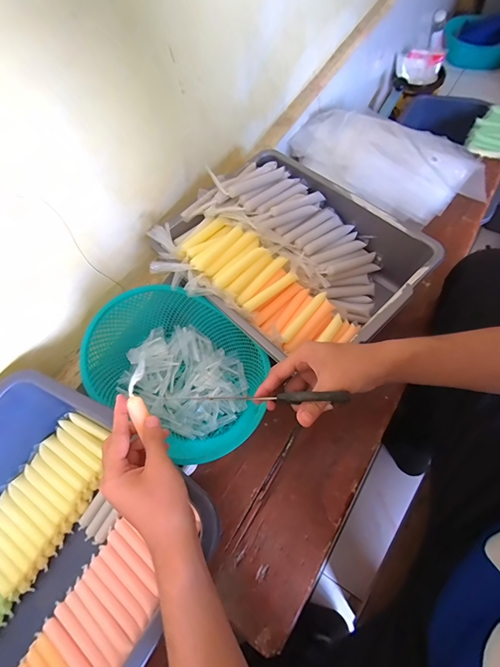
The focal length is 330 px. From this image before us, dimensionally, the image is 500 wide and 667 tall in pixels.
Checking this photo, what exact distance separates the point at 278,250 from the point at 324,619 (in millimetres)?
671

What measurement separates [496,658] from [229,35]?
0.883 meters

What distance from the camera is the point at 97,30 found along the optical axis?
0.407 meters

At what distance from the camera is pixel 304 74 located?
0.855m

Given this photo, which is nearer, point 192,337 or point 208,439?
point 208,439

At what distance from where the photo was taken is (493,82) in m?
1.541

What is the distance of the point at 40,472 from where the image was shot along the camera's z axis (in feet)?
1.695

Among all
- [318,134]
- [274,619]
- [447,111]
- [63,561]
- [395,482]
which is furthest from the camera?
[447,111]

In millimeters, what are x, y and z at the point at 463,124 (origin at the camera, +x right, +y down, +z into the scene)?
(774, -759, 1205)

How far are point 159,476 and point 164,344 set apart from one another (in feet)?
1.047

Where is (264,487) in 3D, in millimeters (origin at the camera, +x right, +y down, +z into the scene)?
(21, 232, 501)

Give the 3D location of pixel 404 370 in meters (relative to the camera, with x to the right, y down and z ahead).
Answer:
(0.165, 0.039, 0.353)

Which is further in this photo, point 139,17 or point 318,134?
point 318,134

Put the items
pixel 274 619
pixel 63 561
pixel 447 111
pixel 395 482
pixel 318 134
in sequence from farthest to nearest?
pixel 447 111 → pixel 318 134 → pixel 395 482 → pixel 63 561 → pixel 274 619

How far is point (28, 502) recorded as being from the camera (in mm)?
499

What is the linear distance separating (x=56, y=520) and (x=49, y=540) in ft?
0.090

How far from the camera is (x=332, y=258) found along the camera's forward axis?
576 mm

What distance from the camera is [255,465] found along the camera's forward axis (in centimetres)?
51.3

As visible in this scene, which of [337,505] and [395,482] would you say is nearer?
[337,505]

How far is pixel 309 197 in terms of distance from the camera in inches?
23.15

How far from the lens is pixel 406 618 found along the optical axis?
1.496ft

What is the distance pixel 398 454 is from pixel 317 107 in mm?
892

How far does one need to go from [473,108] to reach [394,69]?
0.340 m
